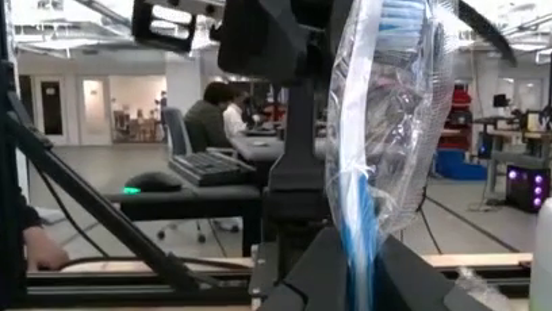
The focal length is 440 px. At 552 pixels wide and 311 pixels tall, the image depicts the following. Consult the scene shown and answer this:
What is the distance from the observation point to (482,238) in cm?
359.4

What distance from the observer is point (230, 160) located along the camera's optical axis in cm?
117.2

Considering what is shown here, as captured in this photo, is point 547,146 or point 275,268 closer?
point 275,268

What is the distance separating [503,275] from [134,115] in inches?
195.72

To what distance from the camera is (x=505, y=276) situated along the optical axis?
58.6cm

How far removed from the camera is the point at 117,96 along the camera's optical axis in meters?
5.138

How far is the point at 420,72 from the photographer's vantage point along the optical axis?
0.344 feet

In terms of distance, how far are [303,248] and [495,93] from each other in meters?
5.455

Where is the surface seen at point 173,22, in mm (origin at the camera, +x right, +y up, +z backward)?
(-60, 79, -268)

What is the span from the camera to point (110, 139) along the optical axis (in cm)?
526.0

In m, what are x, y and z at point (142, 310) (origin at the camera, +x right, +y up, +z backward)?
(-0.161, -0.188, -0.539)

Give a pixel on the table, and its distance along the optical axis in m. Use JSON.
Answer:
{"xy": [264, 148], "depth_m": 1.080}

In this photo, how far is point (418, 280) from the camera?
7.3 cm

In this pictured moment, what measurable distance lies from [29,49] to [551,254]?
5.891 m

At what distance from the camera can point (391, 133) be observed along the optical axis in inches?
4.02

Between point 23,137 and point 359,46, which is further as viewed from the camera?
point 23,137

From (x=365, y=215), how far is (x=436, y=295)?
2.9 cm

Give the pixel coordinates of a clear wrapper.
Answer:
(384, 76)

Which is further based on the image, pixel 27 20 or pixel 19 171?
pixel 27 20
